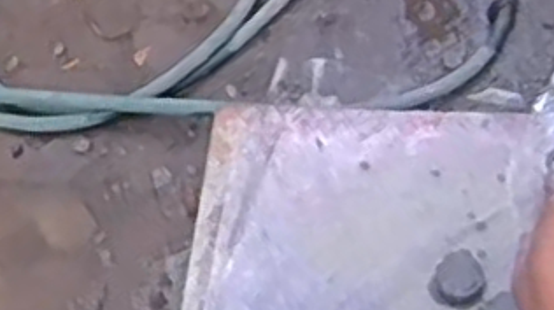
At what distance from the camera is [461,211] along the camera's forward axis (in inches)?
36.42

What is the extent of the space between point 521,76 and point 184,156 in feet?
1.237

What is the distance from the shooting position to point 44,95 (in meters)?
1.109

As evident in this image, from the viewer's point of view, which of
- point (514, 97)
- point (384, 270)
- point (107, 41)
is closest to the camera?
point (384, 270)

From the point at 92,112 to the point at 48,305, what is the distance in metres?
0.215

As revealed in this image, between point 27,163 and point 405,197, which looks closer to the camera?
point 405,197

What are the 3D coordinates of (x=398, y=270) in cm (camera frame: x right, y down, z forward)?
(11.3, 10.7, 91.9)

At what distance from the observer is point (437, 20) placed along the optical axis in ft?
3.683

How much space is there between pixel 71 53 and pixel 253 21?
0.215 m

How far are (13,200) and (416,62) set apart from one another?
18.14 inches

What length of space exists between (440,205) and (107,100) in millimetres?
385

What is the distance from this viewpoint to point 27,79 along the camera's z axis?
3.842ft

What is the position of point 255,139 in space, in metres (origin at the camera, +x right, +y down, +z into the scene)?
(-0.022, -0.016, 1.012)

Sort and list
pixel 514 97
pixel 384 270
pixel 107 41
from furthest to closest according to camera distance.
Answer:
pixel 107 41, pixel 514 97, pixel 384 270

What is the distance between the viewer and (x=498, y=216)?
90.6 centimetres

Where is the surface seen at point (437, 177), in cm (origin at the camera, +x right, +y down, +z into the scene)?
(15.4, 2.2, 95.2)

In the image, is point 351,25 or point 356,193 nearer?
point 356,193

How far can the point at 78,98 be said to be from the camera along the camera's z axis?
43.33 inches

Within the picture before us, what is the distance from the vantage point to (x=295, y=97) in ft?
3.638

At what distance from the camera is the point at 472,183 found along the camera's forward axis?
938 mm

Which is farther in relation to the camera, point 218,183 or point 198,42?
point 198,42

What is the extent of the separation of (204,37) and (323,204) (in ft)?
0.966

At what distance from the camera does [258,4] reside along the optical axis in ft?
3.846
